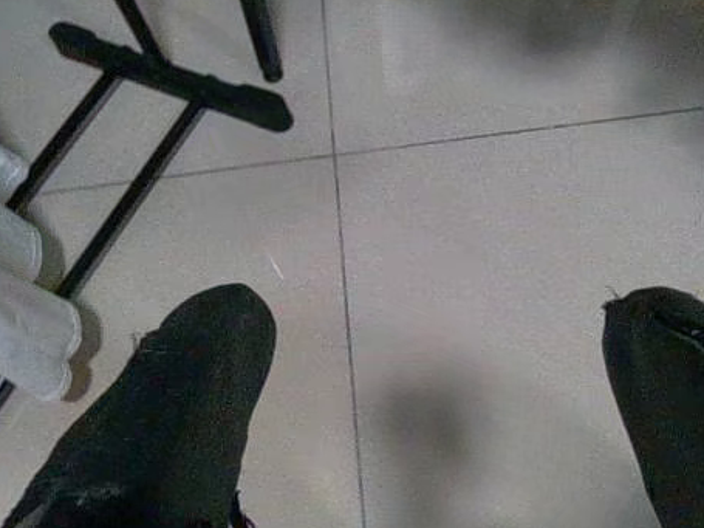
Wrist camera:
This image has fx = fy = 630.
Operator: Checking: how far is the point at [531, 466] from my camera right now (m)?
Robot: 0.634
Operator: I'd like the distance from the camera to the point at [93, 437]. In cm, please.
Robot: 6.6
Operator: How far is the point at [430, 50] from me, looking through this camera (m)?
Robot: 0.870
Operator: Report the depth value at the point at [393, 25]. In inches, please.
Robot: 35.2
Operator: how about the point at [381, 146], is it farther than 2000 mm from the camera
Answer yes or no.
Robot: No.
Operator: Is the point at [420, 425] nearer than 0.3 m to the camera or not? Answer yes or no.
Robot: No.
